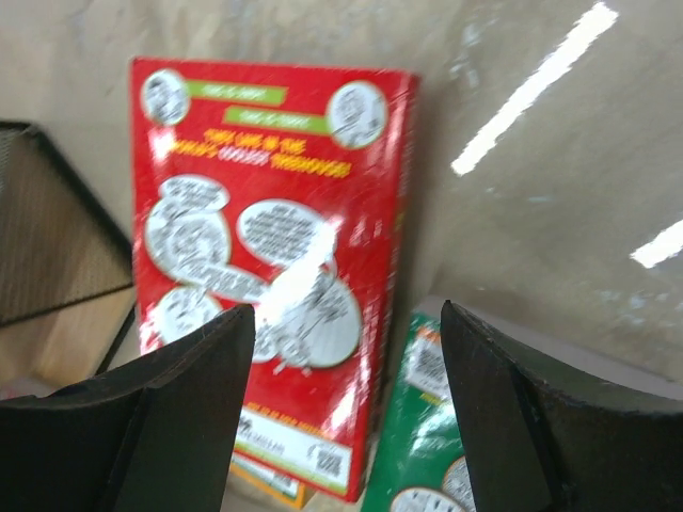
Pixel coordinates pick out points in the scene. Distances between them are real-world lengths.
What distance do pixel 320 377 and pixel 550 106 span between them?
0.145 meters

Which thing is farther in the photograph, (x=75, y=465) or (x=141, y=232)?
(x=141, y=232)

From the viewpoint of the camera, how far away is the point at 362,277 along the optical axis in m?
0.169

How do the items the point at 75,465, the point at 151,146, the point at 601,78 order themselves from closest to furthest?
the point at 75,465 → the point at 601,78 → the point at 151,146

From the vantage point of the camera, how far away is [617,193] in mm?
152

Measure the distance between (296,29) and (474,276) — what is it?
14.1 centimetres

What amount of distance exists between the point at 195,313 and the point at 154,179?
6.7cm

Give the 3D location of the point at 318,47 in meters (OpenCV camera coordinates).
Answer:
(-0.015, -0.100, 0.193)

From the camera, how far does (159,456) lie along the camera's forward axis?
0.076 m

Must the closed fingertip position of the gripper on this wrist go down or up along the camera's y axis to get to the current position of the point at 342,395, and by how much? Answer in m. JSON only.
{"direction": "down", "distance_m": 0.042}

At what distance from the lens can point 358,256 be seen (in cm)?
16.7

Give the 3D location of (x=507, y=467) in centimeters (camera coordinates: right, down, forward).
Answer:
(3.3, 4.3, 8.7)

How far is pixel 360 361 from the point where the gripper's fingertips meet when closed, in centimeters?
4.0

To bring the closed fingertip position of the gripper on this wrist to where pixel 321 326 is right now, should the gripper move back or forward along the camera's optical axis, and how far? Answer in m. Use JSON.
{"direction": "forward", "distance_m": 0.033}

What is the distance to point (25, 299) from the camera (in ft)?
1.178

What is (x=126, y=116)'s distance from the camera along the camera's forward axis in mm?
266

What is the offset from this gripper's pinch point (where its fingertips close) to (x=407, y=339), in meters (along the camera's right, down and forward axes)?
(0.026, 0.016, 0.033)

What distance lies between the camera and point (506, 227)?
173mm

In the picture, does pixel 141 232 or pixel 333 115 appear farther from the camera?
pixel 141 232

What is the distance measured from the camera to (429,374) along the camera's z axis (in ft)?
0.585

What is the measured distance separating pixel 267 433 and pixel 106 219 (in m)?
0.194

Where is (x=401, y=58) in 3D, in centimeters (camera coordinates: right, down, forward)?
(2.2, -8.6, 17.6)

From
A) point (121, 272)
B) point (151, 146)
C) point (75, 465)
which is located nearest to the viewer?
point (75, 465)

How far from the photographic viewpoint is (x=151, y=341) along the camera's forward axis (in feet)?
0.734

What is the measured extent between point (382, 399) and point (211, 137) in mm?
149

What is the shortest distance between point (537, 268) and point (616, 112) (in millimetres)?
63

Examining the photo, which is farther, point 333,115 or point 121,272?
point 121,272
